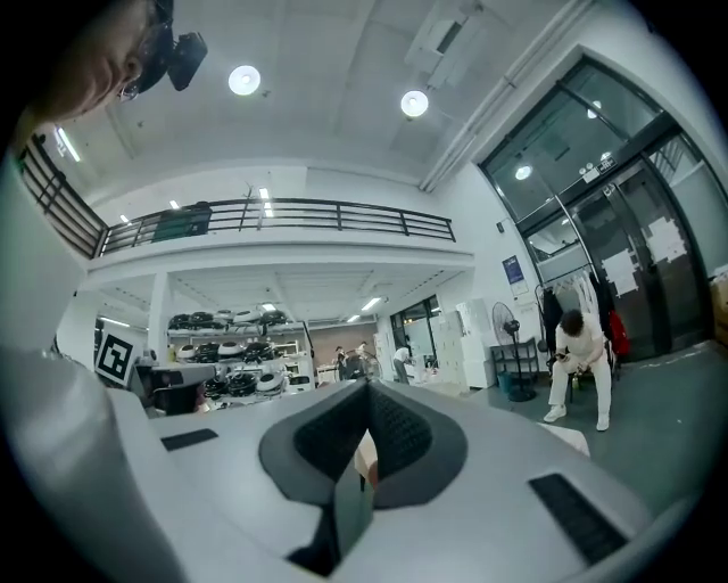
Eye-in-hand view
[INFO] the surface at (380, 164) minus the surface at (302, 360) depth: 6 ft
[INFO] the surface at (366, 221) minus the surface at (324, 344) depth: -13 ft
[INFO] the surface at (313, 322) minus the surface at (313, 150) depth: 12 ft
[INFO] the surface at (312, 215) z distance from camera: 9 ft
